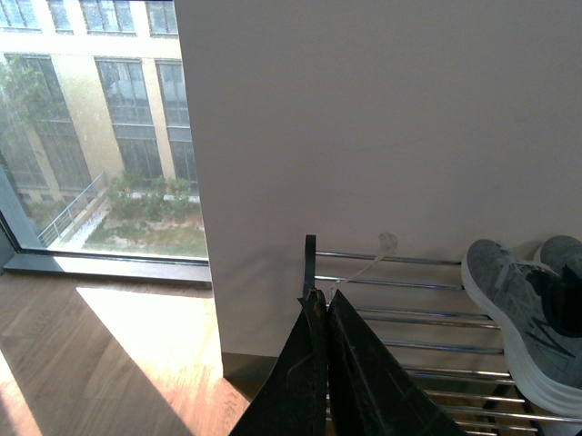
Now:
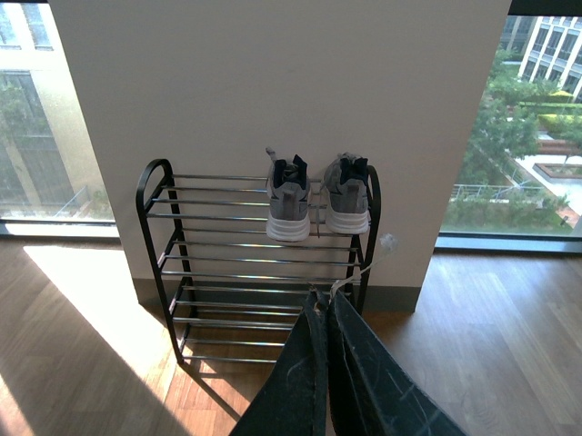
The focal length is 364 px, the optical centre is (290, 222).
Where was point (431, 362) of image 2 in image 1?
hidden
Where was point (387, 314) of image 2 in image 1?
hidden
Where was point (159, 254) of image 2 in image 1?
hidden
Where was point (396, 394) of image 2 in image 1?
on the gripper
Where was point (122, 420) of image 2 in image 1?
out of view
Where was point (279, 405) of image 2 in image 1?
on the gripper
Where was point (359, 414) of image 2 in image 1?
on the gripper
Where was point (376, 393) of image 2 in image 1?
on the gripper
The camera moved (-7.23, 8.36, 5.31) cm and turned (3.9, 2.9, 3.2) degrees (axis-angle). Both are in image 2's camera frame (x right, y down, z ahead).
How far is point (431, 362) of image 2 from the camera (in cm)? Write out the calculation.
Same point in image 1: hidden, so can't triangulate
Depth by eye ≈ 97.3 cm
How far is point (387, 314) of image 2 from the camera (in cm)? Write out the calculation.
Same point in image 1: hidden, so can't triangulate
Depth by eye ≈ 110.4 cm
